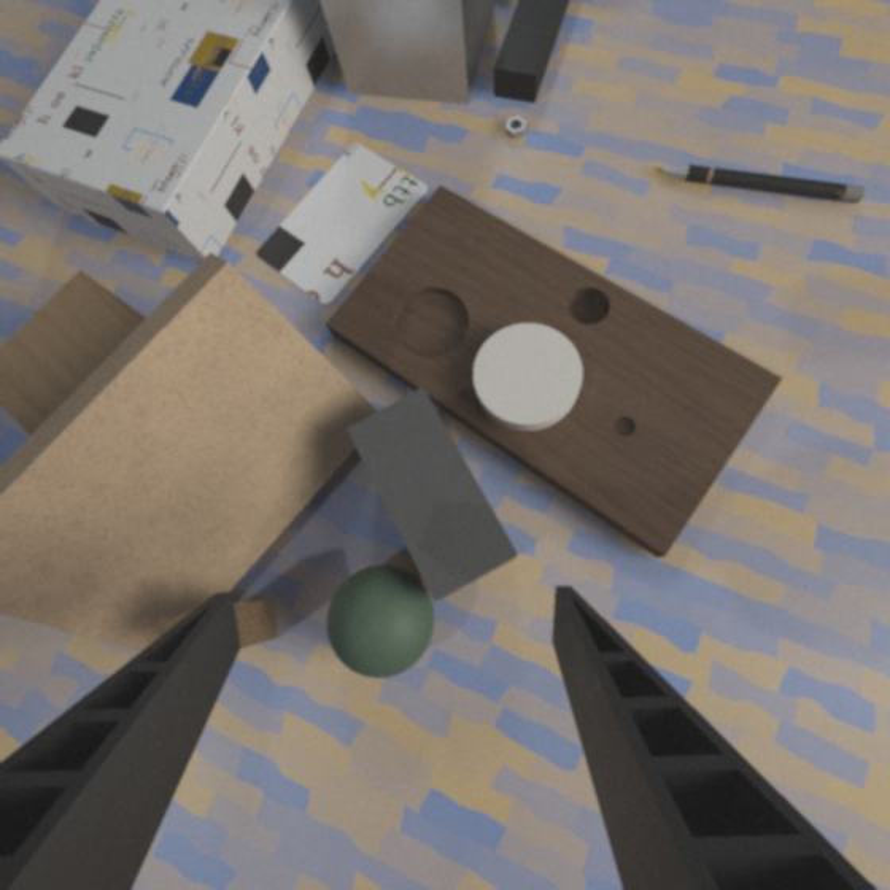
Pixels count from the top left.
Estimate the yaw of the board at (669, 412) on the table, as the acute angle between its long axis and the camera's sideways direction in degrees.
approximately 37°

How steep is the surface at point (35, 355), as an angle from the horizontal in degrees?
approximately 0°

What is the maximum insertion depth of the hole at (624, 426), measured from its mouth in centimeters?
approximately 0.3 centimetres

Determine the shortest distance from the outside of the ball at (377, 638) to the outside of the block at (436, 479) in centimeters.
approximately 0.5 centimetres

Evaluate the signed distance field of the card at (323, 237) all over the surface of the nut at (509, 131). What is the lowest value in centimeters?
approximately 5.2 centimetres

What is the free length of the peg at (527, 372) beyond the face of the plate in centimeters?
approximately 1.0 centimetres

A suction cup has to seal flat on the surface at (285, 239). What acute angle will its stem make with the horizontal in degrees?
approximately 90°

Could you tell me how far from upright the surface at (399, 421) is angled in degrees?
approximately 90°

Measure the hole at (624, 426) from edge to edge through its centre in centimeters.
approximately 0.9 centimetres

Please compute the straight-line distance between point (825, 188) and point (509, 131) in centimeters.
approximately 15.7 centimetres

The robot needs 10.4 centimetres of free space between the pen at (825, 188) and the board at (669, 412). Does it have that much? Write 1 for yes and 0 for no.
0

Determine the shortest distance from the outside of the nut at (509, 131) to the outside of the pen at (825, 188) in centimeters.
approximately 7.1 centimetres

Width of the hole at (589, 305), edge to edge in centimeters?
approximately 1.9 centimetres

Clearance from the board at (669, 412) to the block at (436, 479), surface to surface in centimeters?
approximately 0.6 centimetres

